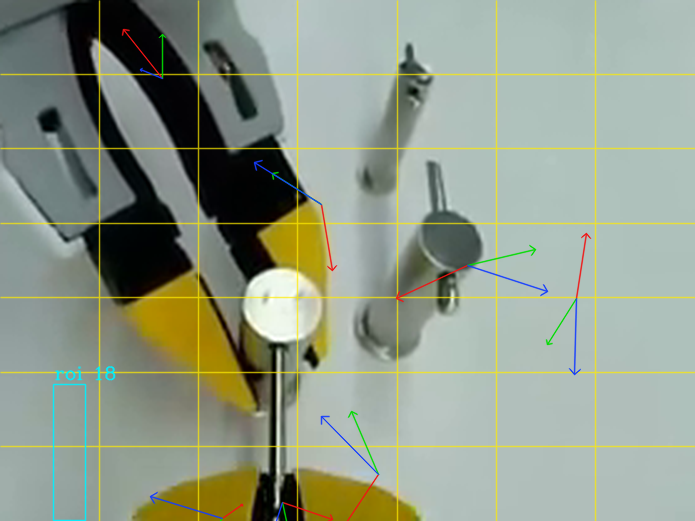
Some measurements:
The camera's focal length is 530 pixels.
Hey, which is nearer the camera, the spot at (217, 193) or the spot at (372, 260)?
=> The spot at (217, 193)
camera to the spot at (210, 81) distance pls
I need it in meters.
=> Approximately 0.138 m
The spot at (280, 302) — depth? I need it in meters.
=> Approximately 0.124 m
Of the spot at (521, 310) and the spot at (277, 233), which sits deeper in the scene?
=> The spot at (521, 310)
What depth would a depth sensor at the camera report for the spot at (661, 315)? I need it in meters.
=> Approximately 0.236 m
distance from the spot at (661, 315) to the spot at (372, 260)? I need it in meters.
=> Approximately 0.157 m
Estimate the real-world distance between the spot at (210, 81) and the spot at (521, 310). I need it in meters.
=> Approximately 0.155 m
